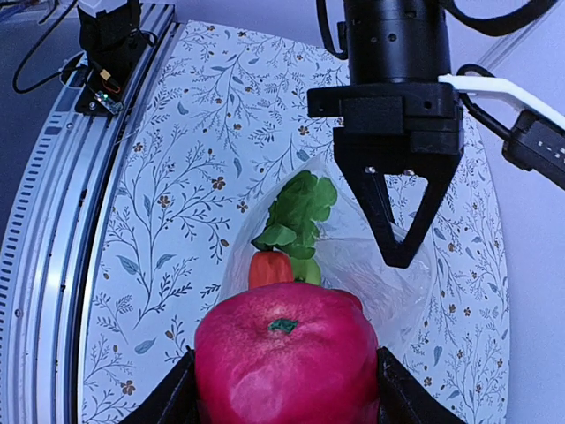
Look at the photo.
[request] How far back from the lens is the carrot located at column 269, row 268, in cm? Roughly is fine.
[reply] Maybe 27 cm.
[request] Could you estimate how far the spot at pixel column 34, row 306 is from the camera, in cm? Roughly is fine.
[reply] It's roughly 27 cm from the lens.
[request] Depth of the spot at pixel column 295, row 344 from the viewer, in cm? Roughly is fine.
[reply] Depth: 8 cm.
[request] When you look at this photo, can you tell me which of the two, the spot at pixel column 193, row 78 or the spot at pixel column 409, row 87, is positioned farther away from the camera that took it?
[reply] The spot at pixel column 193, row 78, I'd say.
